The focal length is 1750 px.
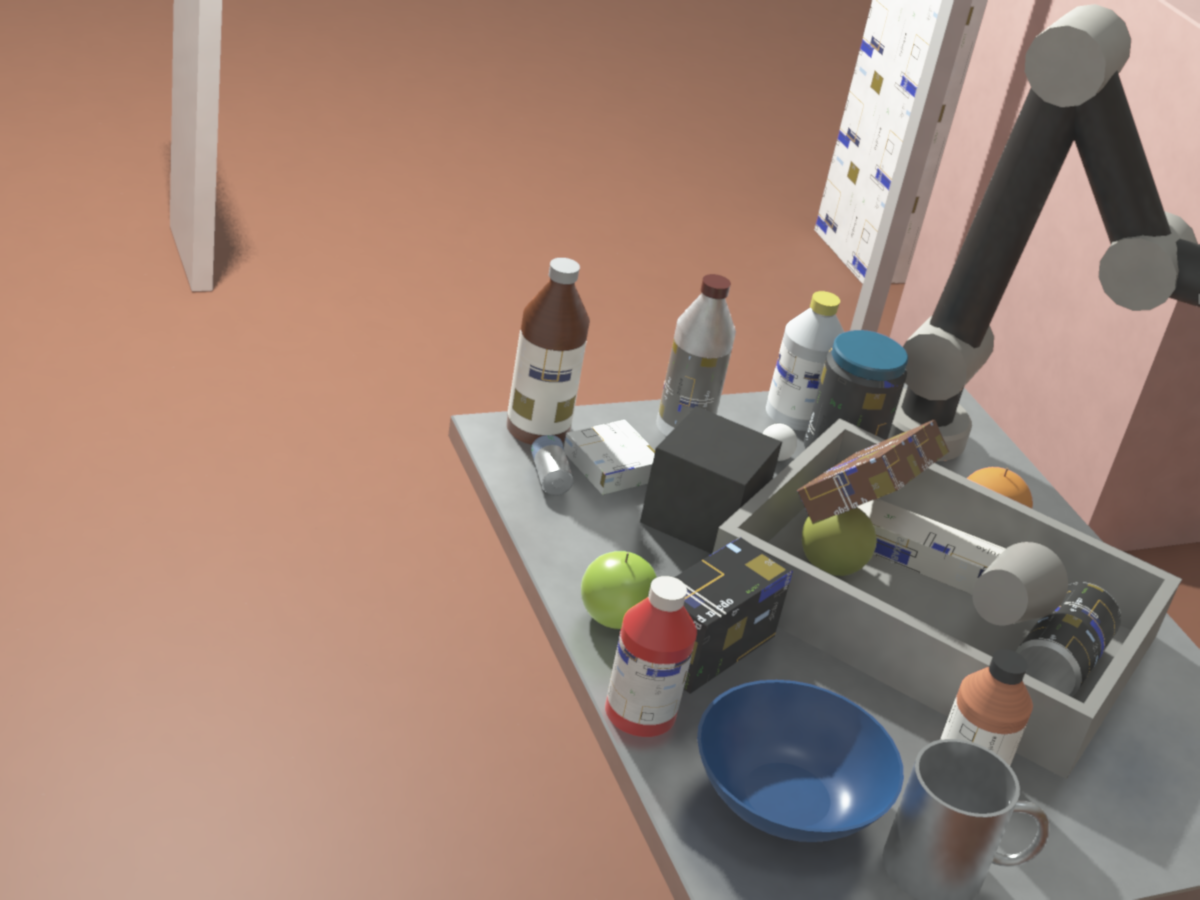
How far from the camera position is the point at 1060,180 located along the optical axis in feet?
9.847

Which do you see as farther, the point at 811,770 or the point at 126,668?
the point at 126,668

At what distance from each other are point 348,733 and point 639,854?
0.439m

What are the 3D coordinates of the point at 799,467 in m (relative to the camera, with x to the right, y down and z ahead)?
(0.201, 0.018, 1.768)

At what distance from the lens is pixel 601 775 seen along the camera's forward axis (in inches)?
96.33

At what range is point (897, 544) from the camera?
176.9cm

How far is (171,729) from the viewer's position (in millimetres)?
2391

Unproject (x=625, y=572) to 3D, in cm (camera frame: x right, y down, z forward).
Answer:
(2.3, 11.2, 160.1)

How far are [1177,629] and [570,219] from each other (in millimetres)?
2229

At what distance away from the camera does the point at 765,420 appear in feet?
6.461

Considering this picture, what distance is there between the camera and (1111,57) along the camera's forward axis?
1670mm

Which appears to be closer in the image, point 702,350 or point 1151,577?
point 1151,577

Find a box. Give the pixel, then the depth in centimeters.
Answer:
(706, 476), 171.1 centimeters

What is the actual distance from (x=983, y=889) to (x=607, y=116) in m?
3.070

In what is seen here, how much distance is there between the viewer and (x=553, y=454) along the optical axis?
179.3 cm

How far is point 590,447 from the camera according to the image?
182.6 cm

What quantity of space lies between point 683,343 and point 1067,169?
1.384 metres

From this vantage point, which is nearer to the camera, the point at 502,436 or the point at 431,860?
the point at 502,436
